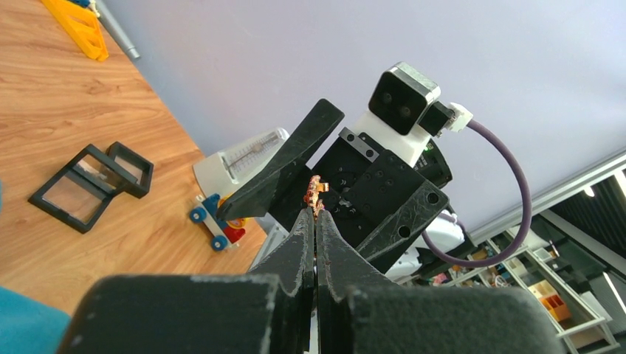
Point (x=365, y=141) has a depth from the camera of 10.2 inches.
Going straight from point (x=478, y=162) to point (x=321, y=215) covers 28.1 inches.
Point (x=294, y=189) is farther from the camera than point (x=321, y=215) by 4.7 inches.
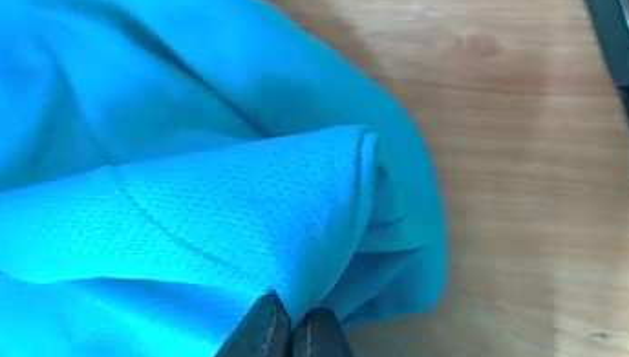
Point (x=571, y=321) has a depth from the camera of 7.0 inches.
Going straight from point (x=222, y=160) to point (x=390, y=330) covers 3.0 inches.
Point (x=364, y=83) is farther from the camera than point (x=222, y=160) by 1.4 inches.
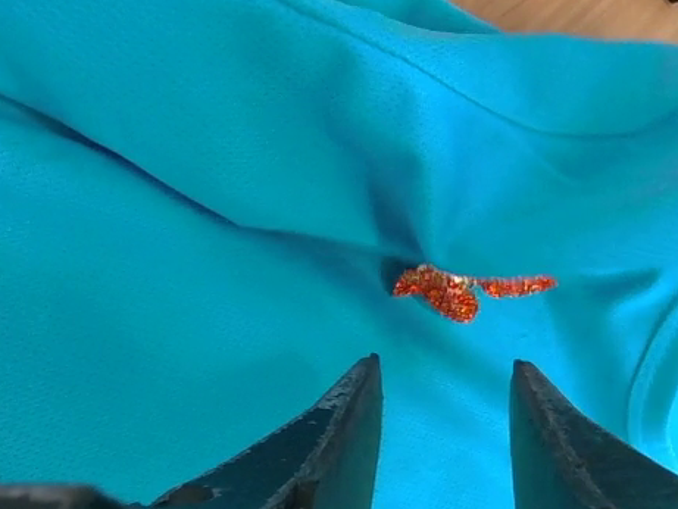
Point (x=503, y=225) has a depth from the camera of 5.3 inches.
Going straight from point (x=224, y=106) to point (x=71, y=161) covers 1.6 inches.
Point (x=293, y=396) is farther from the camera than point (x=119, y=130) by 1.1 inches.
